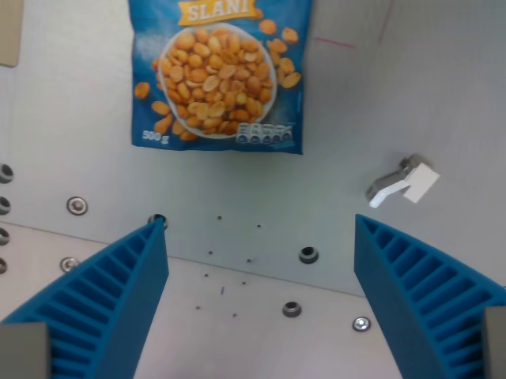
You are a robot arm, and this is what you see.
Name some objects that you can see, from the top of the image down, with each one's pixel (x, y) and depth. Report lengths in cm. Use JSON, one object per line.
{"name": "beige cardboard piece", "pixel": [13, 50], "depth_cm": 37.1}
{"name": "blue peanut bag", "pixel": [211, 75], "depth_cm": 35.1}

